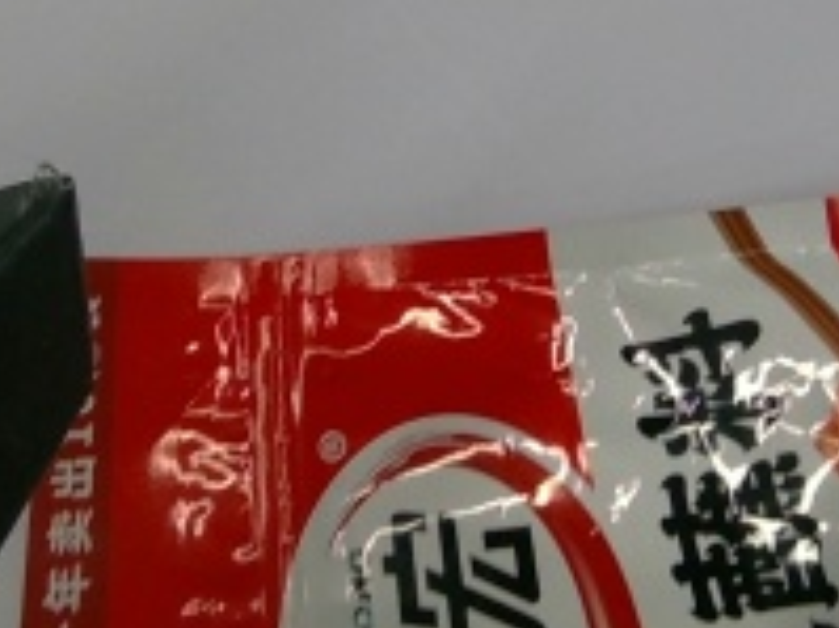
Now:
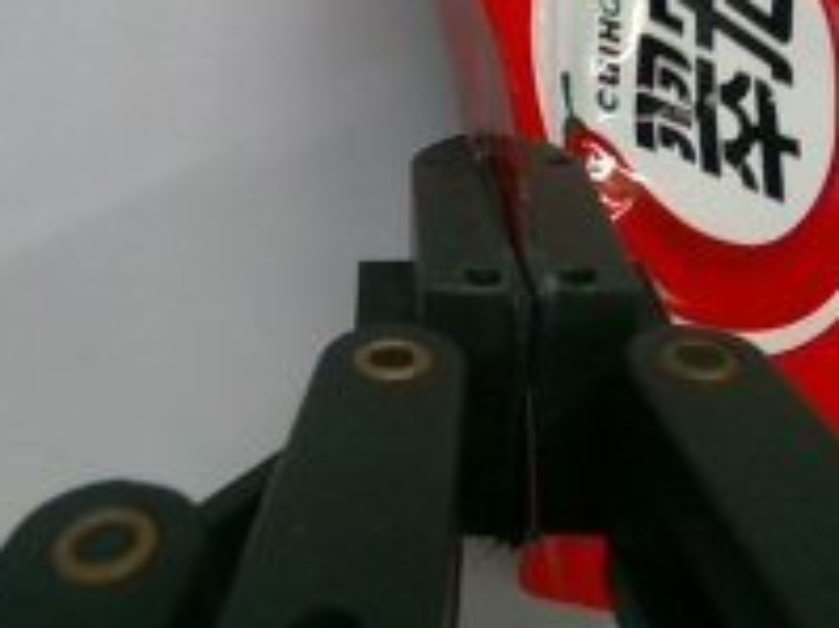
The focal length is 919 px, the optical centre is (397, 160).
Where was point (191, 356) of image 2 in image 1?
out of view
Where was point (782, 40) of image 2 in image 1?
[531, 599]
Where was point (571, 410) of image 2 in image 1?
out of view
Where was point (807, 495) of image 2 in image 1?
on the gripper
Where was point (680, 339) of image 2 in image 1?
on the gripper
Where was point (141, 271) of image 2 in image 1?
out of view
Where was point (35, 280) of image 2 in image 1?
out of view
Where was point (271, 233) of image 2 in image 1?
out of view
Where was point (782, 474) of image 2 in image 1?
on the gripper
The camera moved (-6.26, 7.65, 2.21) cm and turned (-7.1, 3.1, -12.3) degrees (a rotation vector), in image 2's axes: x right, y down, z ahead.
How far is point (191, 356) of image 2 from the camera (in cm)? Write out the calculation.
Match in image 1: out of view, so can't triangulate
Depth by eye ~ 12.6 cm
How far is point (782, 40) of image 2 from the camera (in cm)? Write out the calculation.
Match in image 1: (531, 599)
Lens distortion: small
Corrected for the turn = (531, 599) rotated by (7.1, -3.1, 12.3) degrees = (396, 478)
Parallax in y = 478 - 40 = 438 px
Pixels from centre = 478 - 160 = 318 px
Depth = (focal length * move down - pixels from centre * move ahead) / parallax = (919 * 7.65 - 318 * 2.21) / 438 = (7030.35 - 702.78) / 438 = 6327.57 / 438 = 14.4 cm
